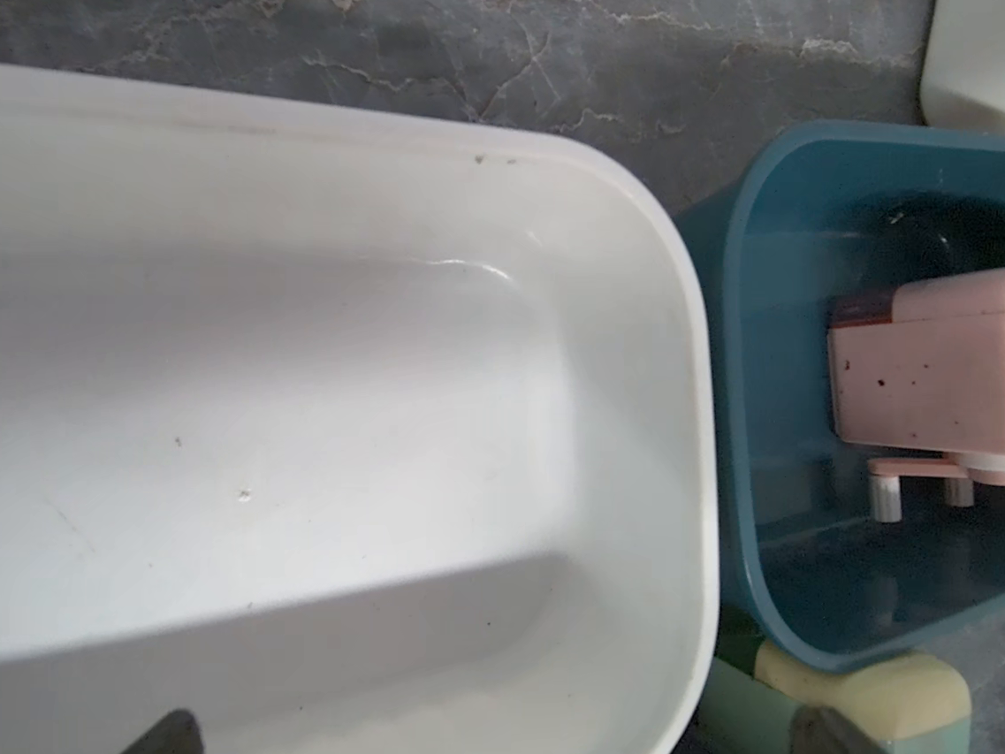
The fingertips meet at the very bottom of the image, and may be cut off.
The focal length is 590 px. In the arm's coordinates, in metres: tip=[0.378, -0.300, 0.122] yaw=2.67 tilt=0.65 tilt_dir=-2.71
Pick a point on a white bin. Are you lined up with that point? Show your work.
White bin: at (138, 398)
Where the gripper would land if lowered vertically: (352, 591)
Error right in the picture ≈ -0.059 m
Error up in the picture ≈ 0.057 m
Picture right, in the arm's axes = (cos(yaw), sin(yaw)) = (cos(2.67), sin(2.67)) = (-0.891, 0.454)
Picture up, in the arm's axes = (-sin(yaw), cos(yaw)) = (-0.454, -0.891)
Move = error right × picture right + error up × picture up = -0.059 × (-0.891, 0.454) + 0.057 × (-0.454, -0.891) = (0.027, -0.078) m
New position = tip + move = (0.378, -0.300) + (0.027, -0.078) = (0.405, -0.378) m
Distance to move = √(0.027² + (-0.078)²) = 0.083 m
Lined up (within 0.02 m)? 0.083 ≥ 0.02, so no
